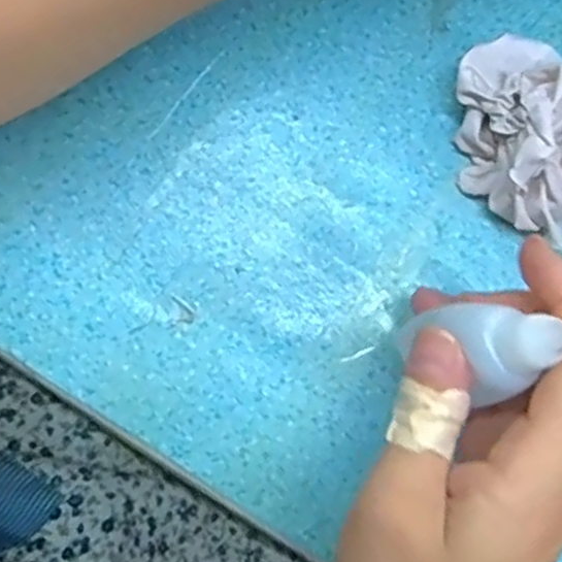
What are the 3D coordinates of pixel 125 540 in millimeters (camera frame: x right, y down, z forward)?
(-85, 142, 414)

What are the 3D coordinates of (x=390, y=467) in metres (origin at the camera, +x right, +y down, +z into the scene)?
(0.032, 0.054, 0.215)

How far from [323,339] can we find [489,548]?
0.390ft

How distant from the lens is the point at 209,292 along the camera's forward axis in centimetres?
30.1

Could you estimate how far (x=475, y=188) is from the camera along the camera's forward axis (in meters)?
0.297

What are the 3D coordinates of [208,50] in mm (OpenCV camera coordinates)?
(-31, -99, 311)

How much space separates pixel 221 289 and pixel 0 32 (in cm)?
12.7

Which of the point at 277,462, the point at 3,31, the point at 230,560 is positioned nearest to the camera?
the point at 3,31

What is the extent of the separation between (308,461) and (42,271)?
0.433ft

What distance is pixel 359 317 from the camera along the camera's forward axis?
298 millimetres

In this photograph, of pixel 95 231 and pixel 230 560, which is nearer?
pixel 95 231

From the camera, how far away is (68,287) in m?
0.303

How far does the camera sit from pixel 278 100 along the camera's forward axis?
1.013 ft

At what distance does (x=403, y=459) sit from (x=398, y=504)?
0.041ft

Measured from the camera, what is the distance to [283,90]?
309 millimetres

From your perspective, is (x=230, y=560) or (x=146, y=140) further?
(x=230, y=560)

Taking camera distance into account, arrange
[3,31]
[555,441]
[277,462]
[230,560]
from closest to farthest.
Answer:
[555,441] → [3,31] → [277,462] → [230,560]

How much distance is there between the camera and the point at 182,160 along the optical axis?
0.307 metres

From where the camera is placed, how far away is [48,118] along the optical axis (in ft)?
1.017

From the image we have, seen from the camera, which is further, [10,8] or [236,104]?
[236,104]

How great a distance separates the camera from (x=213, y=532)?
1.532ft

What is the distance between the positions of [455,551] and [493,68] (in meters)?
0.182

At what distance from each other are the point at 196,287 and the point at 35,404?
0.696 feet
